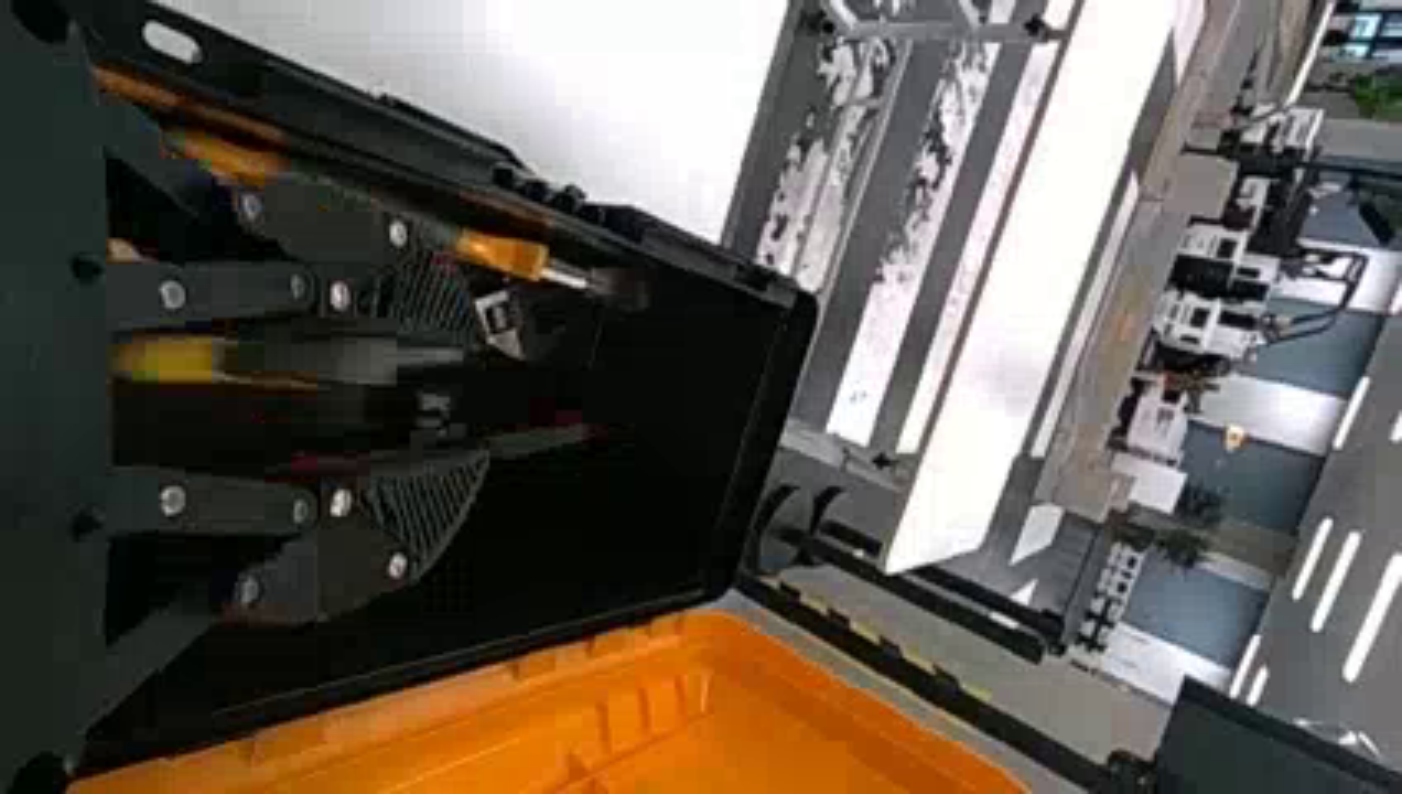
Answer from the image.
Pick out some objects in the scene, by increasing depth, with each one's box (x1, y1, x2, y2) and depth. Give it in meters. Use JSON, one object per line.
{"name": "orange plastic bin", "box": [73, 612, 1025, 794], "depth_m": 0.368}
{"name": "black plastic toolbox", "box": [0, 0, 817, 771], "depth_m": 0.407}

